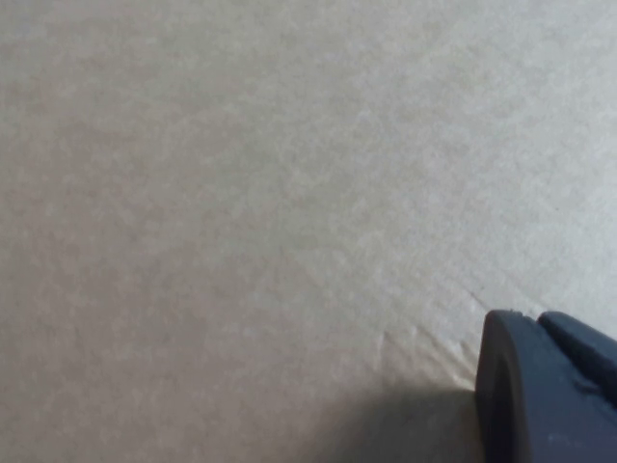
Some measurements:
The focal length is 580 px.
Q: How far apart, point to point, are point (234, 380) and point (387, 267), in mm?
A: 43 millimetres
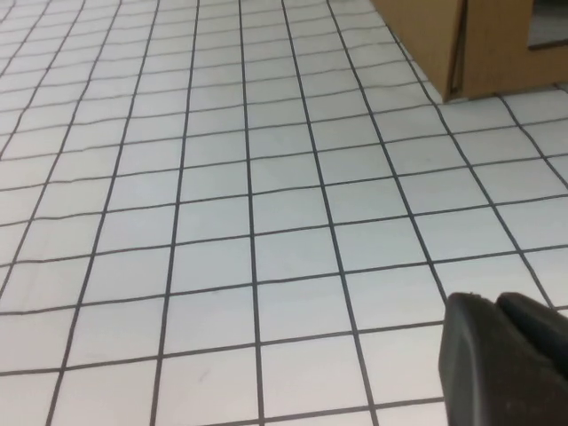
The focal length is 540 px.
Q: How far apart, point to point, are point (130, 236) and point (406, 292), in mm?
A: 177 millimetres
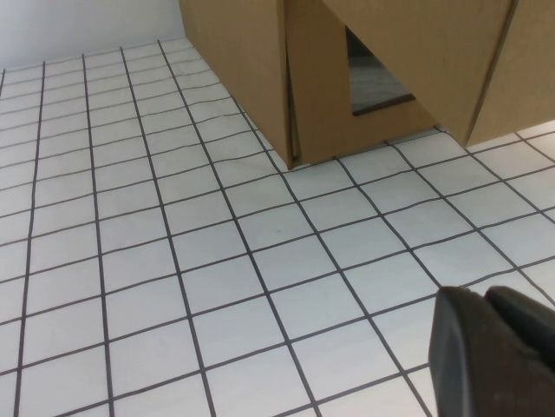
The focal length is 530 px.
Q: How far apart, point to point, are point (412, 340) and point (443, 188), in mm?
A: 149 millimetres
